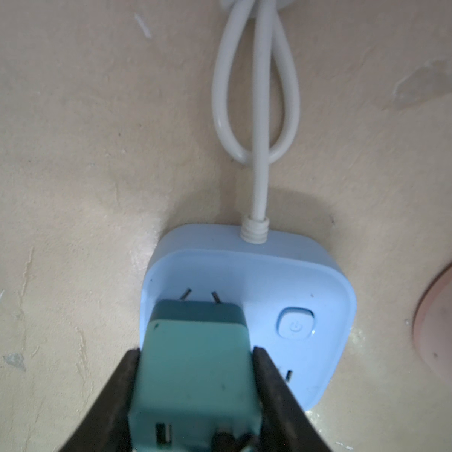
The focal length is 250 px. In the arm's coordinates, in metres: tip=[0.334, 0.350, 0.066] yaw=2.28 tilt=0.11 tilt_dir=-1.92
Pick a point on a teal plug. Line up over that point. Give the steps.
Teal plug: pixel (194, 391)
Spot straight below the gripper: (195, 369)
Offset right in the picture ≈ 0.001 m
Offset up in the picture ≈ 0.011 m (as if seen from straight overhead; perspective puts the point's pixel below the landing spot)
Picture right, in the arm's axes = (cos(yaw), sin(yaw)) = (cos(2.28), sin(2.28)) = (-0.651, 0.759)
Picture up, in the arm's axes = (-sin(yaw), cos(yaw)) = (-0.759, -0.651)
Move = offset right * picture right + offset up * picture up = 0.001 * (-0.651, 0.759) + 0.011 * (-0.759, -0.651) = (-0.009, -0.006) m
Goal = tip + move = (0.334, 0.350) + (-0.009, -0.006) = (0.325, 0.344) m
Distance to move = sqrt((-0.009)^2 + (-0.006)^2) = 0.011 m
Lined up to begin with (within 0.02 m)? 0.011 < 0.02, so yes
